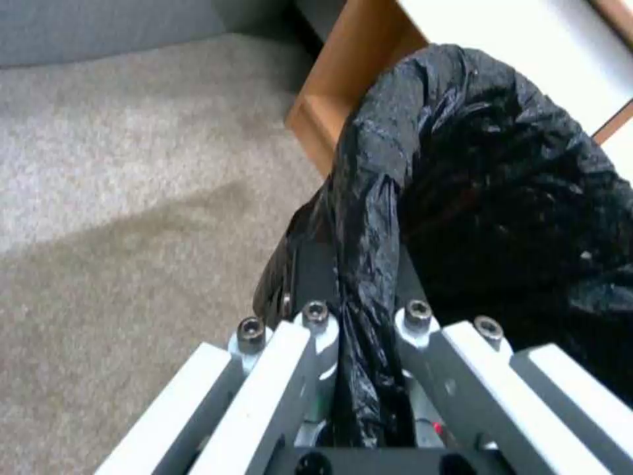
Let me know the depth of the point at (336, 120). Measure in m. 0.696 meters.
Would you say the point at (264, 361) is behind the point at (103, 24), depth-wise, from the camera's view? No.
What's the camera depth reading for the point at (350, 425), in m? 0.091 meters.
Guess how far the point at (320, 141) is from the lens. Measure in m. 0.667 meters.
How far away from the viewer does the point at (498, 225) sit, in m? 0.197 meters.
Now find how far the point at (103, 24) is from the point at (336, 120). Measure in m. 0.424 meters.
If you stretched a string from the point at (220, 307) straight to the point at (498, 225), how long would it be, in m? 0.314 meters.
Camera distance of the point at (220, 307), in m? 0.399 meters.
